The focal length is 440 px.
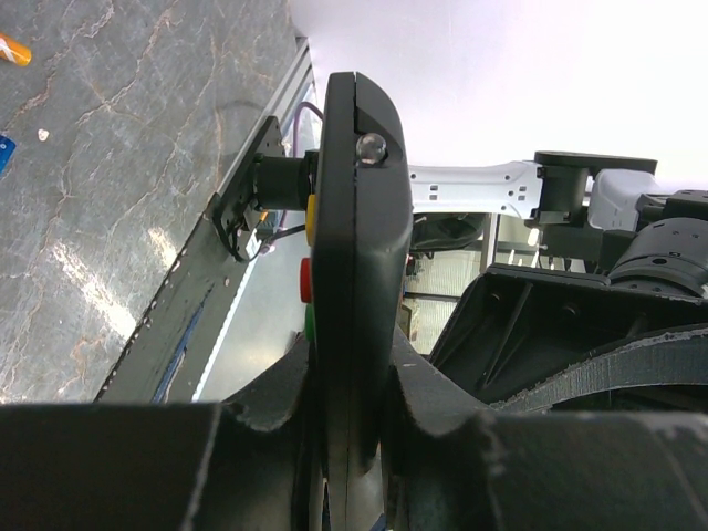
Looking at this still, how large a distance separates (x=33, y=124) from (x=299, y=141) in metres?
0.469

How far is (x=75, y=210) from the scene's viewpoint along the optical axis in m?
0.267

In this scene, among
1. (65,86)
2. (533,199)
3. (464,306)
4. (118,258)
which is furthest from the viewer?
(533,199)

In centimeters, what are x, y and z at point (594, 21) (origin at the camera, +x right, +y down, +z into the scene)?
(32.9, -34.5, 60.4)

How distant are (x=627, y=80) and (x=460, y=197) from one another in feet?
1.312

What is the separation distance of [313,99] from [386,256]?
0.741 meters

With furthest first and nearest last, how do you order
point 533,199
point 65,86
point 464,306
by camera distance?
point 533,199, point 65,86, point 464,306

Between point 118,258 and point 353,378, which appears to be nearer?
point 353,378

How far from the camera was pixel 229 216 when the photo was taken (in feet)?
1.499

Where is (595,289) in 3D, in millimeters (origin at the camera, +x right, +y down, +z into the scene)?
(82, 8, 151)

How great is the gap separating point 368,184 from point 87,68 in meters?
0.283

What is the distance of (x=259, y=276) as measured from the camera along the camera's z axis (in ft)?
1.869

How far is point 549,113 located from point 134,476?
803 millimetres

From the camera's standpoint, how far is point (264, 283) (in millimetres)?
596

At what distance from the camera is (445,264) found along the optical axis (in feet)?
14.366

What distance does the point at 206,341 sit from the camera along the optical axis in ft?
1.442

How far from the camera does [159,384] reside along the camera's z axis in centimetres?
36.7

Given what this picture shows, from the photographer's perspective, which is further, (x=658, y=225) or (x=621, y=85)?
(x=621, y=85)

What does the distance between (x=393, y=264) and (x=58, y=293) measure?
270 mm

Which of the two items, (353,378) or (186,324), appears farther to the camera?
(186,324)

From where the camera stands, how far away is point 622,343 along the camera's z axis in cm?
13.2

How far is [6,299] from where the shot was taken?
0.227 m

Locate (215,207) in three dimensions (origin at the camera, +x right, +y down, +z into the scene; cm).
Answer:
(-14.8, -6.0, 44.1)
